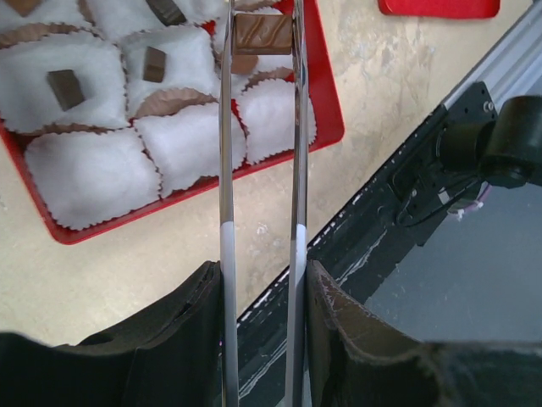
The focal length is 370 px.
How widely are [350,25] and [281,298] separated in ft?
0.994

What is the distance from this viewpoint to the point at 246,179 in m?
0.363

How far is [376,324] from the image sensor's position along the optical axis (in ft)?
0.271

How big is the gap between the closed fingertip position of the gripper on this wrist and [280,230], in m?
0.240

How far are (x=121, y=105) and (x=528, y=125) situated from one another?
0.368 meters

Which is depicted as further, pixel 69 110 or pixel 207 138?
pixel 207 138

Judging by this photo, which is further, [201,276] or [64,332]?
[64,332]

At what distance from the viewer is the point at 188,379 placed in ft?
0.280

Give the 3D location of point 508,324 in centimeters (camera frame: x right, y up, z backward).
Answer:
(39.9, -20.3, -58.9)

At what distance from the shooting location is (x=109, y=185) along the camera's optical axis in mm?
305

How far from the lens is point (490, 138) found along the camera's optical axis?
370 mm

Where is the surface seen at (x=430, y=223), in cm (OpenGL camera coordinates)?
(21.2, -2.6, -47.3)

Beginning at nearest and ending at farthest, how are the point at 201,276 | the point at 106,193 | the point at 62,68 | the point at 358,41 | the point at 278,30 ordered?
1. the point at 201,276
2. the point at 278,30
3. the point at 62,68
4. the point at 106,193
5. the point at 358,41

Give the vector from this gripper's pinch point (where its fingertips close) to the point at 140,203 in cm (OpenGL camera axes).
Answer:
(-10.8, 2.6, -16.2)

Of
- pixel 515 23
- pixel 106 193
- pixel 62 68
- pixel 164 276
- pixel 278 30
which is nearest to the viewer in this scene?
pixel 278 30

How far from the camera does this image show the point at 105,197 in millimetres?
304

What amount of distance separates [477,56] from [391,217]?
253mm

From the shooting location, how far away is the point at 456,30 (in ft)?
1.492

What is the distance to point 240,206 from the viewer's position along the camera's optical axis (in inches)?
14.36

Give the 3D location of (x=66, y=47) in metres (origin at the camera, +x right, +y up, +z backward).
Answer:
(-0.148, 0.113, -0.268)

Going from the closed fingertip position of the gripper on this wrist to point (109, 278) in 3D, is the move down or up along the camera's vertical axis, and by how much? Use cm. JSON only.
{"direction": "down", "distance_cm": 3.9}

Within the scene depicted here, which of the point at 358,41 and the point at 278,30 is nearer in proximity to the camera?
the point at 278,30

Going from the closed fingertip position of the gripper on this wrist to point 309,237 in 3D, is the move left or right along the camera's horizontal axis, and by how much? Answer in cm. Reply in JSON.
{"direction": "right", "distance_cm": 4.6}

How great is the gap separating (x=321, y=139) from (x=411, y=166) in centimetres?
14.8

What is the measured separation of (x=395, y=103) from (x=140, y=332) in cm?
42.1

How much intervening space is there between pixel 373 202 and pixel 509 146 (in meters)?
0.150

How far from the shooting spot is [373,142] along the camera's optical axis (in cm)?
42.3
